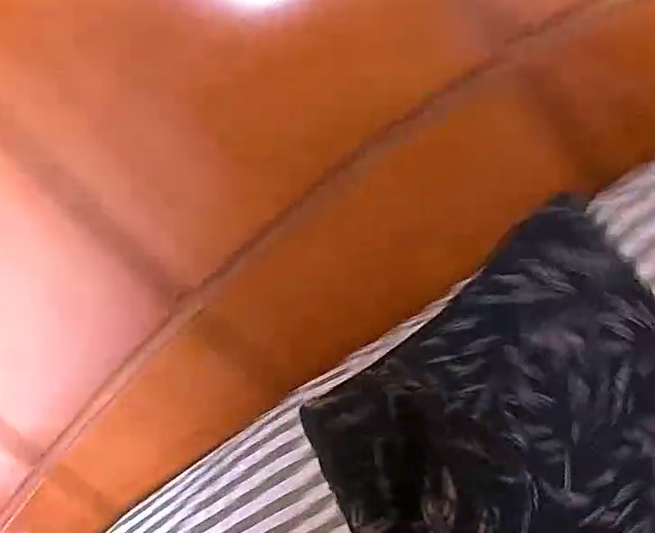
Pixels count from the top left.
Pixel (x=1, y=292) sits deeper in the scene than pixel (x=641, y=82), by 6.7 inches.
Pixel (x=230, y=413) sits deeper in the scene than pixel (x=311, y=168), by 5.5 inches.
Pixel (x=22, y=372) is at a depth of 24.7 inches.
A straight line from pixel (x=1, y=292) to pixel (x=230, y=413) would be 12.3 inches long.
